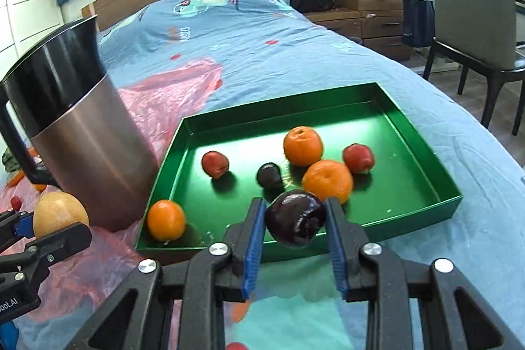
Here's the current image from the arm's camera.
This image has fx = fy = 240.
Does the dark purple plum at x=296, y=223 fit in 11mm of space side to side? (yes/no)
no

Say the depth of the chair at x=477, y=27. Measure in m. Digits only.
0.637

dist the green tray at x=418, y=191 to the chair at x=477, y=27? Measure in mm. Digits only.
853

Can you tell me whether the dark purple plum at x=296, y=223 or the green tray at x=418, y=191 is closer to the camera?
dark purple plum

